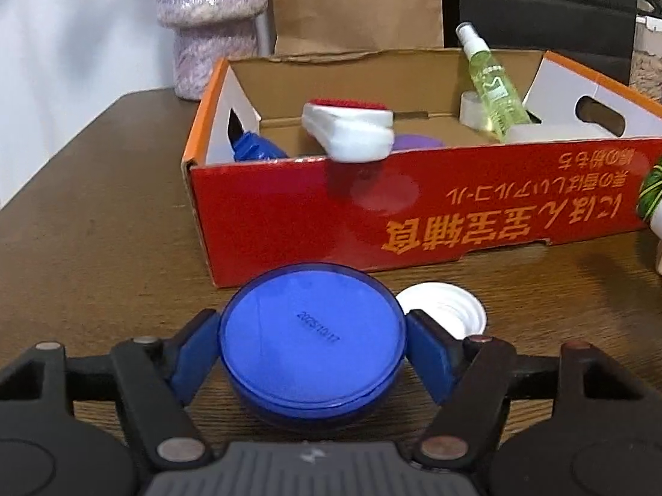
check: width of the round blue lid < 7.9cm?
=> yes
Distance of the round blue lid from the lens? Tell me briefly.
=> Somewhere near 14.2cm.
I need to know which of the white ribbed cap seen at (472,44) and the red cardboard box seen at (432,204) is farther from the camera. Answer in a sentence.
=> The white ribbed cap is deeper.
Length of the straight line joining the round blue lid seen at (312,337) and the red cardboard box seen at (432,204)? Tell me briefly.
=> Somewhere around 9.9cm.
